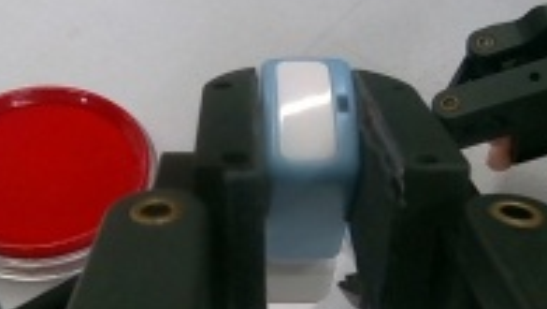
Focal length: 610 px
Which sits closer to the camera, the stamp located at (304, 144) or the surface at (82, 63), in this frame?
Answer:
The stamp located at (304, 144)
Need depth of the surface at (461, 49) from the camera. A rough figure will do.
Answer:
~32 centimetres
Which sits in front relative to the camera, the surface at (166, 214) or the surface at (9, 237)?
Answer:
The surface at (166, 214)
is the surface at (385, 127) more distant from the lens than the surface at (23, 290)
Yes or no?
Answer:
No
